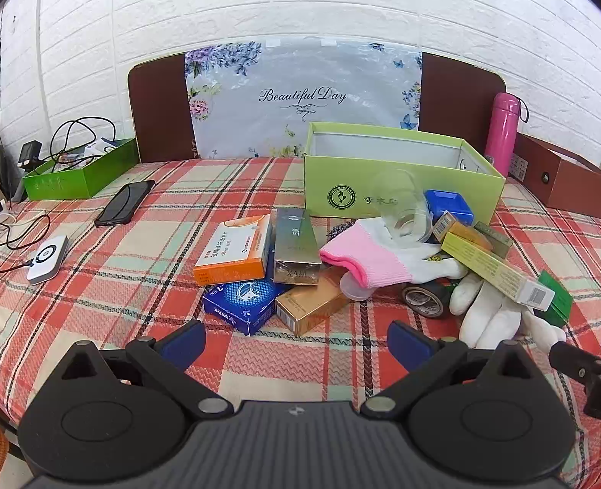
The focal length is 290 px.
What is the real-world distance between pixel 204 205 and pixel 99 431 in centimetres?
40.3

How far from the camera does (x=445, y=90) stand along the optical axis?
470 millimetres

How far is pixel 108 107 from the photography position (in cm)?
55.1

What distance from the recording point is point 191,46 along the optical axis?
47.3 centimetres

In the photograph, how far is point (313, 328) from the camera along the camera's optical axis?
23.6 cm

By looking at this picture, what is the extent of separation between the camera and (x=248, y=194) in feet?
1.43

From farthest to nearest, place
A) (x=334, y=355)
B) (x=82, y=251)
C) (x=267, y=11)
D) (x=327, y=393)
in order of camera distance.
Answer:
(x=267, y=11), (x=82, y=251), (x=334, y=355), (x=327, y=393)

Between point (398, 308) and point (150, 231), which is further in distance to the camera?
point (150, 231)

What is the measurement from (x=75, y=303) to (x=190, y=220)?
0.650 feet

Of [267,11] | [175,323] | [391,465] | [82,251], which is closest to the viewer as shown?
[391,465]

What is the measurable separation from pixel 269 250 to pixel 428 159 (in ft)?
1.15

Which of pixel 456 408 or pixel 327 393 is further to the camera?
pixel 327 393

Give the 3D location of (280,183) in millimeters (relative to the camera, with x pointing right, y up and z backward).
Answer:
(-33, 102, -465)

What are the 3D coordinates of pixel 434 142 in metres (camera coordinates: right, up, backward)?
(0.235, 0.181, -0.438)

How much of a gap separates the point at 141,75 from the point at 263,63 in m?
0.29

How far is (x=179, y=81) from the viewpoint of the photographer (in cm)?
50.2

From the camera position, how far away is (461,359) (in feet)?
0.25

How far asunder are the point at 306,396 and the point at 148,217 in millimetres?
352

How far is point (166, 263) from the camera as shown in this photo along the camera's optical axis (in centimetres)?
30.9

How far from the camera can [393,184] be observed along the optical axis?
1.101 feet

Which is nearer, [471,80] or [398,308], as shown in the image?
[398,308]

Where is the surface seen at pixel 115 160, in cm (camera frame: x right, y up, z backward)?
(-42.7, 19.9, -53.6)

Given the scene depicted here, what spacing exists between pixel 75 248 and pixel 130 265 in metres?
0.14
